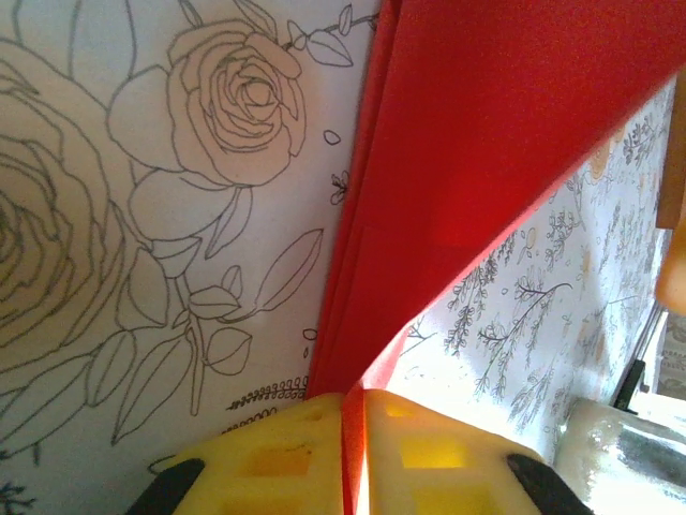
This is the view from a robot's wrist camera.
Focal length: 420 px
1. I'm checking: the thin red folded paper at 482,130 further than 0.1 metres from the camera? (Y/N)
N.
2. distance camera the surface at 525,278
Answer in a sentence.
The surface at 525,278 is at a depth of 0.174 metres.
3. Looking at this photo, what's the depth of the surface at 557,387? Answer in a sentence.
Seen from the camera, the surface at 557,387 lies at a depth of 0.241 metres.
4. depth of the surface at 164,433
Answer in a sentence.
Looking through the camera, the surface at 164,433 is about 0.068 metres away.
